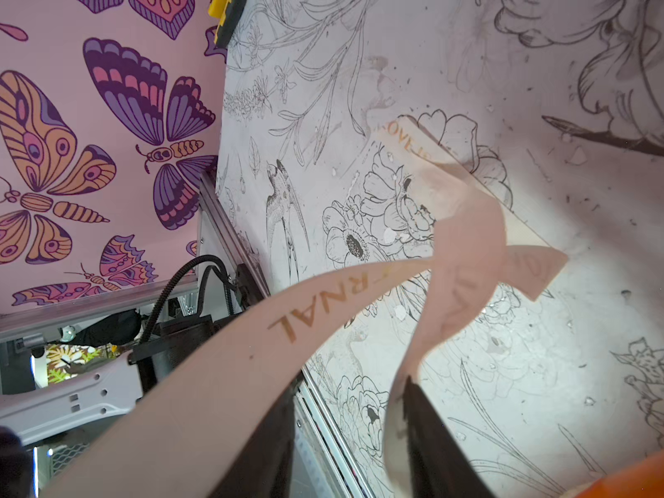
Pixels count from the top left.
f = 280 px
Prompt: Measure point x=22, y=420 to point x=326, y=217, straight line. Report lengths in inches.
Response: approximately 14.5 inches

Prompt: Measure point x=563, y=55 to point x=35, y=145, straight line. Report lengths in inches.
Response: approximately 23.1 inches

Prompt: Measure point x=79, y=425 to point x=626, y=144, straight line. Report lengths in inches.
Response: approximately 19.2 inches

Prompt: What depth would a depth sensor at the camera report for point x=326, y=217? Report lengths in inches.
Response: approximately 10.8 inches

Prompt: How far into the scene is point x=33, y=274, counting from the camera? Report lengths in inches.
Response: approximately 20.7 inches

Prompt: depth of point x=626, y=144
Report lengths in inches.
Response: approximately 4.2 inches

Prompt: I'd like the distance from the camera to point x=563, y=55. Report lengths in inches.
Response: approximately 4.6 inches

